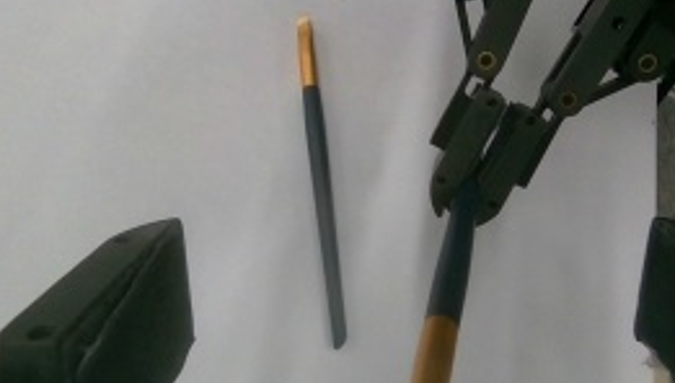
**Question:** What is the distance between the camera and the surface at (559,109)?
(A) 0.655 meters
(B) 0.085 meters
(C) 0.168 meters
(D) 0.332 meters
**Answer:** (C)

**Question:** Who is nearer to the camera, the surface at (386,63) or the surface at (223,301)?
(A) the surface at (223,301)
(B) the surface at (386,63)
**Answer:** (A)

**Question:** camera to the surface at (55,11) distance pls
(A) 0.121 meters
(B) 0.172 meters
(C) 0.244 meters
(D) 0.085 meters
**Answer:** (C)

**Question:** At what distance from the camera does the surface at (503,45) appear?
(A) 0.162 meters
(B) 0.063 meters
(C) 0.101 meters
**Answer:** (A)

**Question:** What depth would a depth sensor at the camera report for the surface at (288,278)?
(A) 0.210 meters
(B) 0.099 meters
**Answer:** (A)

**Question:** How far does the surface at (559,109) sit from the surface at (503,45)?
**Answer:** 0.027 meters.

